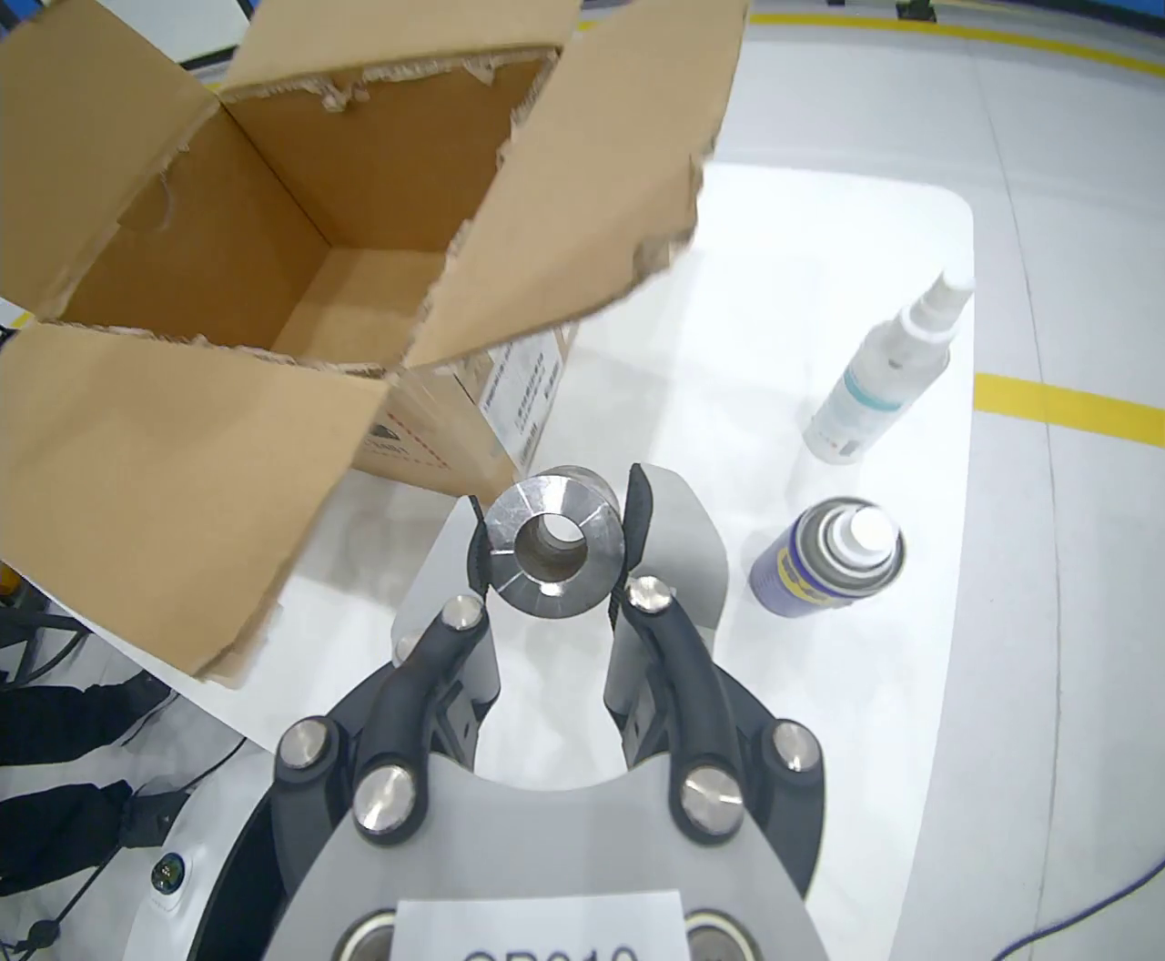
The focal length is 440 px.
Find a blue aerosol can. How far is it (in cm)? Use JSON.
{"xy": [830, 560], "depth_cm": 17.7}
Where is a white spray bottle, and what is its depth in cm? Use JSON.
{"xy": [887, 381], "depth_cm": 20.8}
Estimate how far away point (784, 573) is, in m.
0.212
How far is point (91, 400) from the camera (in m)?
0.202
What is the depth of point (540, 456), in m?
0.336
